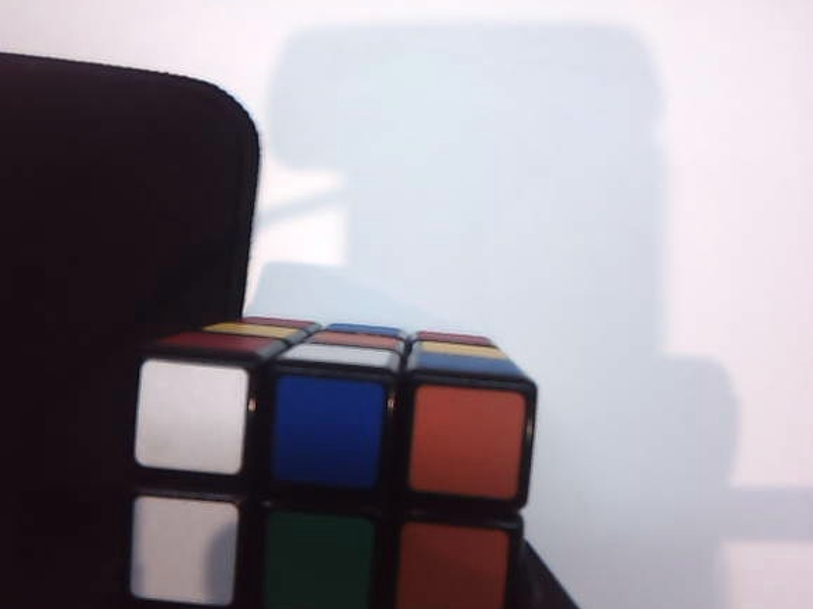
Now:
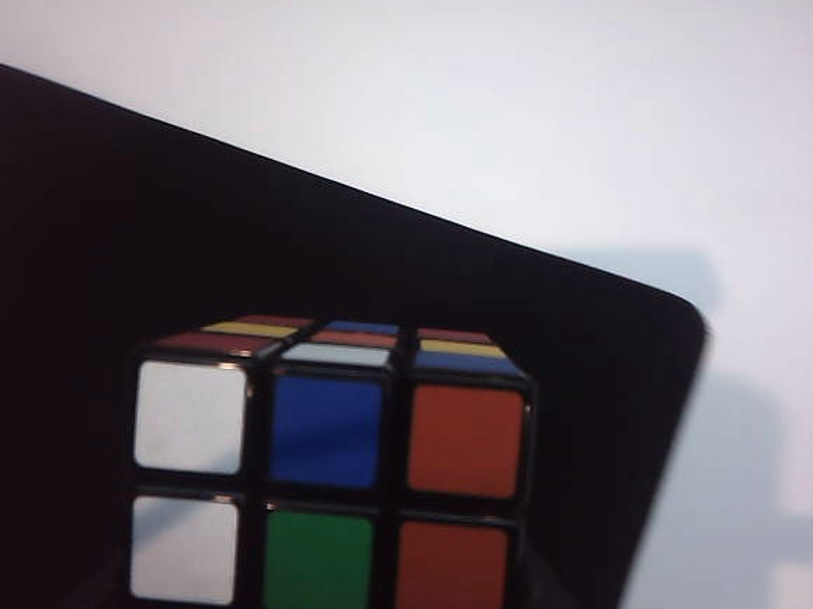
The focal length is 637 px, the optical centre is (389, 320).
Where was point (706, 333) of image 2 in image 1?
[258, 128]
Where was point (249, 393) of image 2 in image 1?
moved
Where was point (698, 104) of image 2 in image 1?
out of view
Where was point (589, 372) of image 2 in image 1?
[91, 241]
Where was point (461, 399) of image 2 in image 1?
moved
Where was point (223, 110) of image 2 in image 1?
out of view
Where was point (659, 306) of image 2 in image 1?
[173, 98]
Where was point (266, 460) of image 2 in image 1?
on the gripper
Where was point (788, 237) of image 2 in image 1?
out of view
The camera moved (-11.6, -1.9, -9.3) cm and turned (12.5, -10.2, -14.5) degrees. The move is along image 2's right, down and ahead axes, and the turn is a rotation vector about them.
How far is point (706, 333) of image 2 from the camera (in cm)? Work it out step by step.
Match in image 1: (258, 128)
Lens distortion: small
With the camera's turn undone = (258, 128) rotated by (-12.5, 10.2, 14.5) degrees = (408, 262)
Disparity in x = 408 - 706 = -298 px
Pixels from centre = 408 - 389 = 19 px
Depth = (focal length * move right - pixels from centre * move ahead) / disparity = (637 * (-11.6) - 19 * (-9.3)) / (-298) = (-7389.2 - (-176.7)) / (-298) = -7212.5 / (-298) = 24.2 cm
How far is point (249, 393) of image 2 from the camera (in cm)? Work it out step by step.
Match in image 1: it moved, so can't triangulate
Depth by eye ~ 9.2 cm
